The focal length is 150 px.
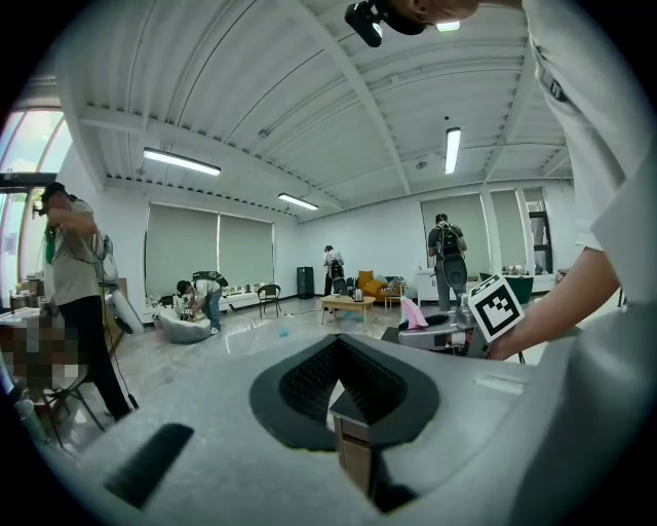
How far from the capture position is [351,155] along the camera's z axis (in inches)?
95.89

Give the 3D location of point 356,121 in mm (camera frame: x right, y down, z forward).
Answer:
(332, -1896, 1675)

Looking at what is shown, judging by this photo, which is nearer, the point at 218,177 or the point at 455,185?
the point at 218,177

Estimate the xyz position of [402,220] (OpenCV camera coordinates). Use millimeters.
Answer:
(1881, -1086, 3854)

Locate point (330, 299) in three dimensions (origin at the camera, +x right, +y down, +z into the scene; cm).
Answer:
(-3.9, 67.8, 268.4)

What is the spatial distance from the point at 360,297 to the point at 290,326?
4.518 feet

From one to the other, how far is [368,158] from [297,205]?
2732 millimetres

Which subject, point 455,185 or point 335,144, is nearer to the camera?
point 335,144

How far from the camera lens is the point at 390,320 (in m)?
2.676

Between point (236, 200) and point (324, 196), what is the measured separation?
96.14 inches

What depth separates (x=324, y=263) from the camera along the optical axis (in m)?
3.442

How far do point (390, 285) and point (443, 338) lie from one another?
377.7 cm

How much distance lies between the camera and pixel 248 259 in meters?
4.191

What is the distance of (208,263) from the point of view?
328.6cm

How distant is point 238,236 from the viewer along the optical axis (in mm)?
3958

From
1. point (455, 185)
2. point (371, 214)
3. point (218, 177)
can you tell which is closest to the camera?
point (218, 177)

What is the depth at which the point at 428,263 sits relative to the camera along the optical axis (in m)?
3.549

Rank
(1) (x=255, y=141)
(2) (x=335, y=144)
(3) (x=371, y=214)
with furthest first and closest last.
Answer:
(3) (x=371, y=214), (2) (x=335, y=144), (1) (x=255, y=141)

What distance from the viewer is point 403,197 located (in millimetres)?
3816

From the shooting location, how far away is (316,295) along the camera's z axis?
202.49 inches

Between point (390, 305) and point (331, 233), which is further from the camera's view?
point (331, 233)

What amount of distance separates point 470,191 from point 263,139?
4.603 meters

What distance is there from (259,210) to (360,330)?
426.5cm
